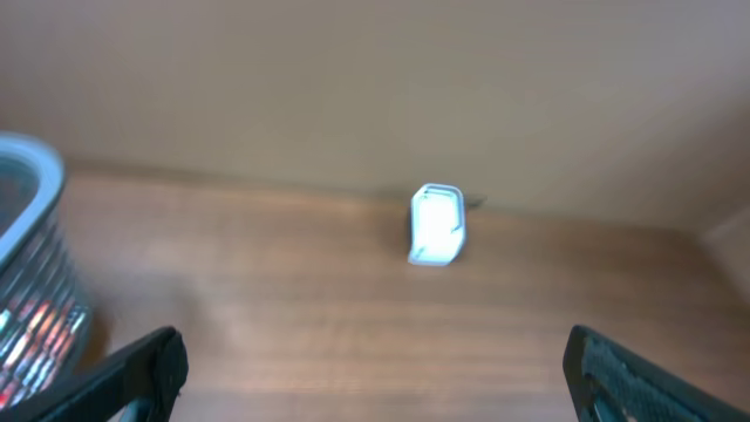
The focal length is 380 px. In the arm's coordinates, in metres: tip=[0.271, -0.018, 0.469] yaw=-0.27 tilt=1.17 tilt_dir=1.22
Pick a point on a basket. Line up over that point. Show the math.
Basket: at (45, 311)
Going straight down, the gripper lands: below the image
Gap right in the image: about -0.274 m
Gap up in the image: about 0.132 m
Image right, in the arm's axes = (cos(yaw), sin(yaw)) = (cos(-0.27), sin(-0.27)) = (0.964, -0.267)
Image up, in the arm's axes = (-sin(yaw), cos(yaw)) = (0.267, 0.964)
Move = gap right * image right + gap up * image up = -0.274 * (0.964, -0.267) + 0.132 * (0.267, 0.964) = (-0.229, 0.200) m
Goal = tip + move = (0.271, -0.018) + (-0.229, 0.200) = (0.042, 0.182) m
Distance to move = sqrt((-0.229)^2 + 0.200^2) = 0.304 m
Lined up to begin with (within 0.02 m)? 0.304 >= 0.02, so no
